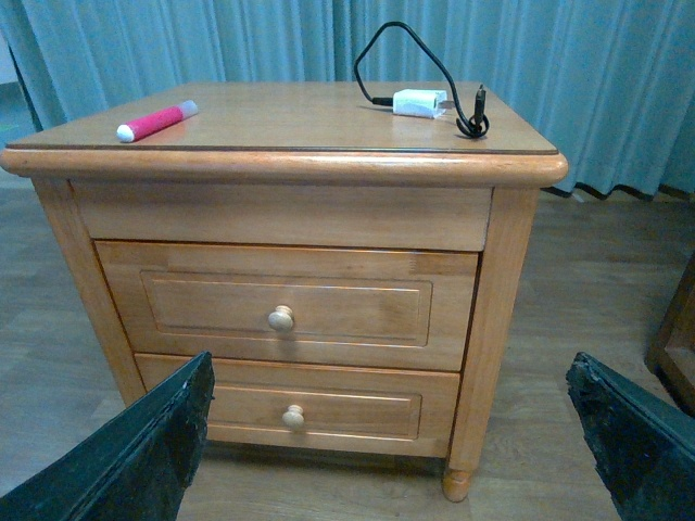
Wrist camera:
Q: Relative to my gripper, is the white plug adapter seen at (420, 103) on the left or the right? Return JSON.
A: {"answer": "right"}
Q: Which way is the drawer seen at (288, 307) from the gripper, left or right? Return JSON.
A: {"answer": "left"}
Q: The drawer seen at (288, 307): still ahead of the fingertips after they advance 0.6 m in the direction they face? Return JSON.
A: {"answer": false}
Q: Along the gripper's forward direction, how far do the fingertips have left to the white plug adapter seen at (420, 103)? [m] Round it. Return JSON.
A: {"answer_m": 0.37}
